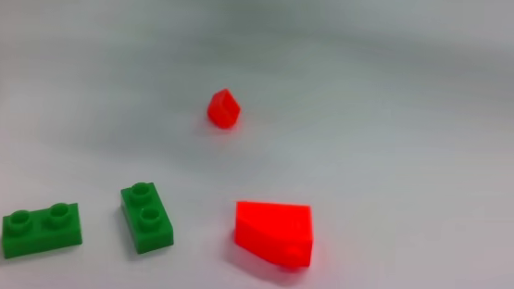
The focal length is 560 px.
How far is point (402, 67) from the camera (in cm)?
37.4
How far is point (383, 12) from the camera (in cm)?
45.0
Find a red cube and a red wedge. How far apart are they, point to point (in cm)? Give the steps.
Red cube: at (224, 108), depth ~ 30.9 cm
Red wedge: at (273, 233), depth ~ 22.6 cm
Difference in the image plane ~ 4.8 cm
Depth difference = 30.9 - 22.6 = 8.3 cm
Total distance = sqrt(difference in the image plane**2 + depth difference**2) = sqrt(4.8**2 + 8.3**2) = 9.6 cm
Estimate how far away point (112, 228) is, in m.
0.248
